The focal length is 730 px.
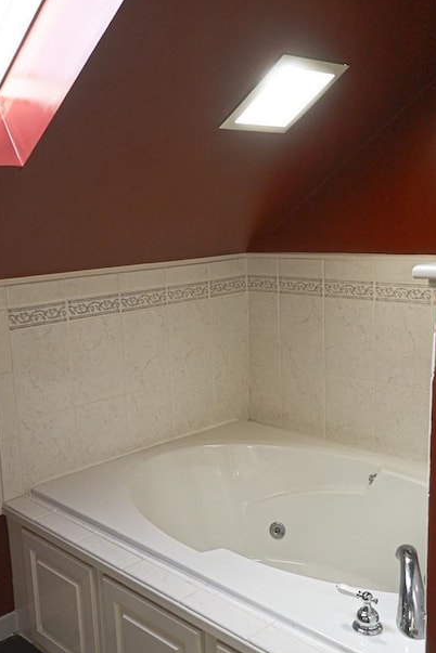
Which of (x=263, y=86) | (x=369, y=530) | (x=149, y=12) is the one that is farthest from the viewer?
(x=369, y=530)

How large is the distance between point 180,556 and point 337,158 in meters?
1.62

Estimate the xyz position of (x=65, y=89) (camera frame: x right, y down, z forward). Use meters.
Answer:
(-0.38, -0.59, 1.80)

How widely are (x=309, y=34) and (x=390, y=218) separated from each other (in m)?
0.88

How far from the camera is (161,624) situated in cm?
202

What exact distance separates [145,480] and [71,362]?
55 cm

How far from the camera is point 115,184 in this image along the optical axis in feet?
7.61

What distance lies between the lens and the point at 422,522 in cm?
259

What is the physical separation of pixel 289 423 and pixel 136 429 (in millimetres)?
712

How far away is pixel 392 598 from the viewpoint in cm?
198

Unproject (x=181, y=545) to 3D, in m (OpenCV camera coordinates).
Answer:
(-0.11, 0.67, 2.21)

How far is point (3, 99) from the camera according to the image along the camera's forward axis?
2.06 metres

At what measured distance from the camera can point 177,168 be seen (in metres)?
2.42

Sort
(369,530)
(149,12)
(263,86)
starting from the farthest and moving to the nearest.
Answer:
1. (369,530)
2. (263,86)
3. (149,12)

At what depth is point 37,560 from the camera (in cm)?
252

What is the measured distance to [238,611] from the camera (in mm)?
1886

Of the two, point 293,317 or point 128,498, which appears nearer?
point 128,498

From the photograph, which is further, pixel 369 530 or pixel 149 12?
pixel 369 530

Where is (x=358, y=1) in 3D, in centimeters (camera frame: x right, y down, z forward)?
(39, -89, 203)

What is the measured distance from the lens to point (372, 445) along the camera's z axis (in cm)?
294

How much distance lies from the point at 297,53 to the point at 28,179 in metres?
0.86

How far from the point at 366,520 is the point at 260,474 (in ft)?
1.54

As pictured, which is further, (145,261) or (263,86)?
(145,261)
